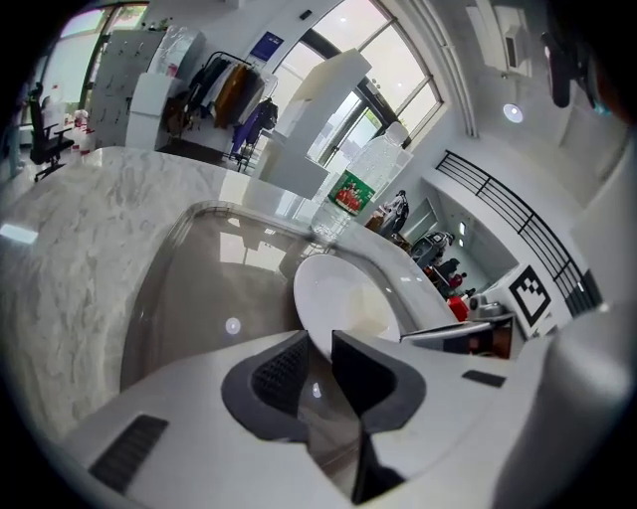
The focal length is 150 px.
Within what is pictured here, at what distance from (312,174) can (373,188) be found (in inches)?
59.73

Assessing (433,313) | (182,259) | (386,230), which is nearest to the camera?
(182,259)

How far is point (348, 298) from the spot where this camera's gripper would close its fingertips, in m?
0.081

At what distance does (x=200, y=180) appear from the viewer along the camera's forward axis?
180 mm

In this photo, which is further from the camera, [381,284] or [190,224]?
[381,284]

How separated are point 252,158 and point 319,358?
2.927 m

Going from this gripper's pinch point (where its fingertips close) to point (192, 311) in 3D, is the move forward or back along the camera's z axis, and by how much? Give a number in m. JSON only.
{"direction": "back", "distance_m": 0.031}

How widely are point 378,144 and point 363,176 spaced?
5.8 cm

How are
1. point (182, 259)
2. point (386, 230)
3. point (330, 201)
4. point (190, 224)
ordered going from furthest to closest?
1. point (386, 230)
2. point (330, 201)
3. point (190, 224)
4. point (182, 259)

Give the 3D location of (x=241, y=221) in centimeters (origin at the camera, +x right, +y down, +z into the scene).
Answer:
(-9.9, -4.2, 17.1)

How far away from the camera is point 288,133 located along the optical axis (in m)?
1.152

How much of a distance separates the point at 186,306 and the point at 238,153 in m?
2.827

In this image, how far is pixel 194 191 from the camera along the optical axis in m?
0.157

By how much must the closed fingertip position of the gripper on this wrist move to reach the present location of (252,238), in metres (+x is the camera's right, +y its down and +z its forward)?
(-0.087, -0.073, 0.054)

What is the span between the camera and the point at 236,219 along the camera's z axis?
168 millimetres

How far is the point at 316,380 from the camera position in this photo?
0.311ft

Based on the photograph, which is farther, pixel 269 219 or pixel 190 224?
pixel 269 219

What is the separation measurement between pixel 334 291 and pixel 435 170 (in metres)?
5.541

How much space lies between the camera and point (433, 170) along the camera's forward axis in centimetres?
360.4

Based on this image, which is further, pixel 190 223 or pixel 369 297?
pixel 369 297

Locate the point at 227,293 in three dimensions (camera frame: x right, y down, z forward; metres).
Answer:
(-0.073, 0.030, 0.104)

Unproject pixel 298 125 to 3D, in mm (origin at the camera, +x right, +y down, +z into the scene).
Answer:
(-203, -1151, 1075)

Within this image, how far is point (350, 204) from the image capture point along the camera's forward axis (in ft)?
0.739

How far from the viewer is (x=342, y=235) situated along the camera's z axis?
1.113 ft

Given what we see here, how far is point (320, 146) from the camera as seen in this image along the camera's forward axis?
2.732 meters

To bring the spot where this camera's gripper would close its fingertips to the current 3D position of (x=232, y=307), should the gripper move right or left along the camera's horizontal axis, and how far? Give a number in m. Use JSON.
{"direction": "left", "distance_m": 0.074}

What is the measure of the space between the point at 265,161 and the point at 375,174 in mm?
1867
